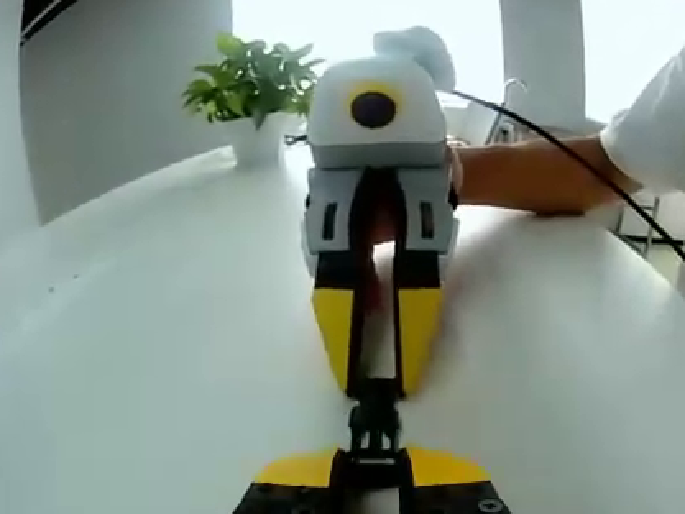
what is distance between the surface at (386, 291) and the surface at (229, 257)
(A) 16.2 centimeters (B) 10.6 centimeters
(A) 16.2 centimeters
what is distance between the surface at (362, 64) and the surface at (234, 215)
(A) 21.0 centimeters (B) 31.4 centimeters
(B) 31.4 centimeters
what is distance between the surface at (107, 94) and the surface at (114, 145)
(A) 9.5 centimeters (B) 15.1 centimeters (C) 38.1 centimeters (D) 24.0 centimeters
(C) 38.1 centimeters
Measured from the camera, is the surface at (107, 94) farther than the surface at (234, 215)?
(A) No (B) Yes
(B) Yes
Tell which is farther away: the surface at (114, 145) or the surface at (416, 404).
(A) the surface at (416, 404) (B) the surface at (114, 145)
(B) the surface at (114, 145)
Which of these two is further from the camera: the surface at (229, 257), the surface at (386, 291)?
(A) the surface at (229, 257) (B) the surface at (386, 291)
(A) the surface at (229, 257)
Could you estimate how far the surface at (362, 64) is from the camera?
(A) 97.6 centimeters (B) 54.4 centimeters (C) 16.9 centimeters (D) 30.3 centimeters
(C) 16.9 centimeters
